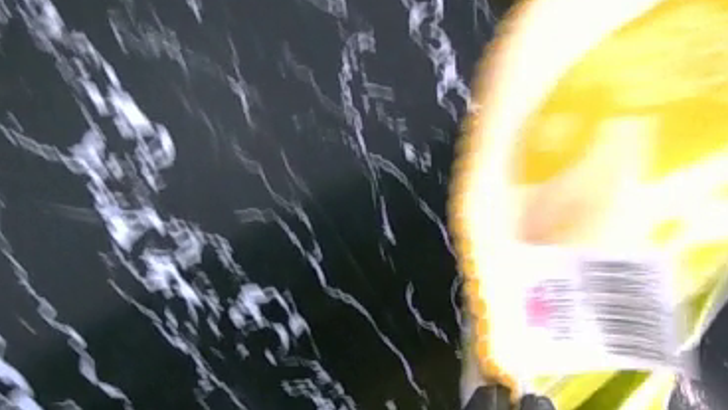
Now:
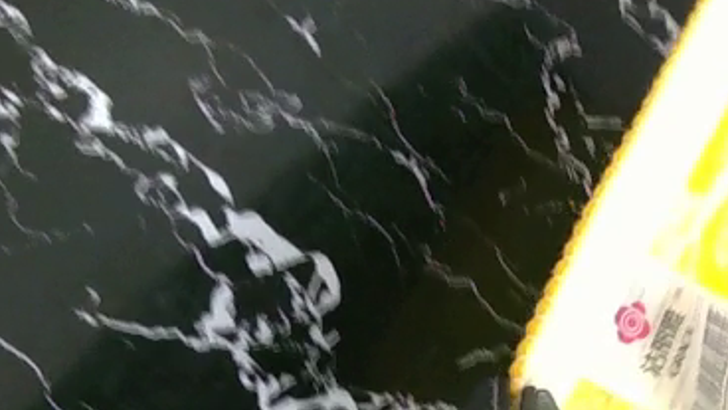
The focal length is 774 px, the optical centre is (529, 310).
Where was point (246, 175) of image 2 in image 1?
[133, 78]
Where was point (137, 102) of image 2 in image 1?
[79, 25]
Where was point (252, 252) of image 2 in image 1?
[124, 122]
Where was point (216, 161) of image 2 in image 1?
[117, 66]
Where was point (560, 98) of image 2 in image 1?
[354, 71]
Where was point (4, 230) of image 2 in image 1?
out of view
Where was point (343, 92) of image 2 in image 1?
[208, 42]
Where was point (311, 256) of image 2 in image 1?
[161, 132]
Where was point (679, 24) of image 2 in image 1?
[451, 42]
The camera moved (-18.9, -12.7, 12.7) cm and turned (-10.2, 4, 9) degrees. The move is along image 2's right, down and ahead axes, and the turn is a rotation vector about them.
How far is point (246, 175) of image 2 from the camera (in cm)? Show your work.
In image 1: (133, 78)
Lens distortion: small
Without the rotation = (133, 78) rotated by (10.2, -4, -9) degrees = (-15, -17)
Parallax in x = -15 − 246 = -261 px
Pixels from centre = -15 − 529 = -544 px
Depth = (focal length × move right − pixels from centre × move ahead) ÷ parallax = (774 × (-18.9) − (-544) × 12.7) ÷ (-261) = (-14628.6 − (-6908.8)) ÷ (-261) = -7719.8 ÷ (-261) = 29.6 cm
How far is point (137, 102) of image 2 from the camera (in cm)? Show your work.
In image 1: (79, 25)
Lens distortion: small
Without the rotation = (79, 25) rotated by (10.2, -4, -9) degrees = (-94, -71)
Parallax in x = -94 − 137 = -231 px
Pixels from centre = -94 − 529 = -623 px
Depth = (focal length × move right − pixels from centre × move ahead) ÷ parallax = (774 × (-18.9) − (-623) × 12.7) ÷ (-231) = (-14628.6 − (-7912.1)) ÷ (-231) = -6716.5 ÷ (-231) = 29.1 cm
